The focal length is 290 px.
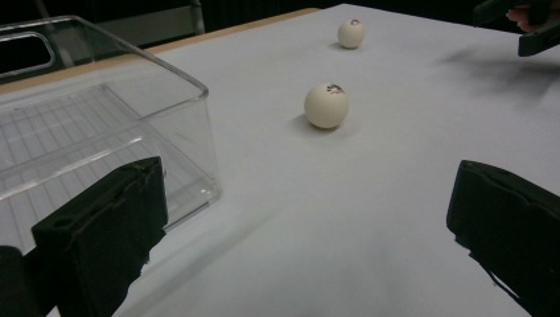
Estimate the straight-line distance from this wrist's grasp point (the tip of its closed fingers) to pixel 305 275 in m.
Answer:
0.072

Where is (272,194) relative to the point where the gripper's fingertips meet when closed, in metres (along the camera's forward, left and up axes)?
(0.091, 0.015, -0.018)

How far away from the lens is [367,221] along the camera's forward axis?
0.186m

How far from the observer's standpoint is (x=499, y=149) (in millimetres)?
243

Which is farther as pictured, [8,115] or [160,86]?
[8,115]

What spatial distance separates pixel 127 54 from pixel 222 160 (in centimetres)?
11.6

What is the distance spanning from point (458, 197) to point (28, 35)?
0.384 metres

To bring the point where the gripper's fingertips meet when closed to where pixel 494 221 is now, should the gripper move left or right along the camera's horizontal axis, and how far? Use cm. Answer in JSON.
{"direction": "right", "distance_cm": 4.5}

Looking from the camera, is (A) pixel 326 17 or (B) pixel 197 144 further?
(A) pixel 326 17

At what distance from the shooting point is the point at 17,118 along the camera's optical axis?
285 millimetres

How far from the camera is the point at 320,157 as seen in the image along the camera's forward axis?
236mm

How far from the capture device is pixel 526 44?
11.23 inches

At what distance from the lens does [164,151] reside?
15.4 cm

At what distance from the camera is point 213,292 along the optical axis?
15.1cm

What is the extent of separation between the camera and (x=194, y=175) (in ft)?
0.584

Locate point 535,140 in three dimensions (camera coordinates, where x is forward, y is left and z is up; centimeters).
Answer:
(25.3, -22.7, 1.6)

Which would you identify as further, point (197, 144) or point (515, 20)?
point (515, 20)

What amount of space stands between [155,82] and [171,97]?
24 mm

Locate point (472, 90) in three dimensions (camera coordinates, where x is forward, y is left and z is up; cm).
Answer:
(32.8, -22.2, 7.9)

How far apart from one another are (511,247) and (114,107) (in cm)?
33.6

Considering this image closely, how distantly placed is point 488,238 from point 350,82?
0.967 ft

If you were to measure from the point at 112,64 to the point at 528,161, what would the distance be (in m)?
0.378

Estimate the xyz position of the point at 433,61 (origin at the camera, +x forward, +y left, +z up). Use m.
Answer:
(0.397, -0.214, 0.136)

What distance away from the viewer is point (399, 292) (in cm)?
15.0

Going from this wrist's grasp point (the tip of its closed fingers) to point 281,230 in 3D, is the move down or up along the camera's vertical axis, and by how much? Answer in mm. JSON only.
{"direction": "down", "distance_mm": 38}

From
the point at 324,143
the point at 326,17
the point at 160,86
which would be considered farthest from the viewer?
the point at 326,17

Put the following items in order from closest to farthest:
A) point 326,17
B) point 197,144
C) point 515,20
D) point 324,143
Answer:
point 197,144
point 324,143
point 515,20
point 326,17
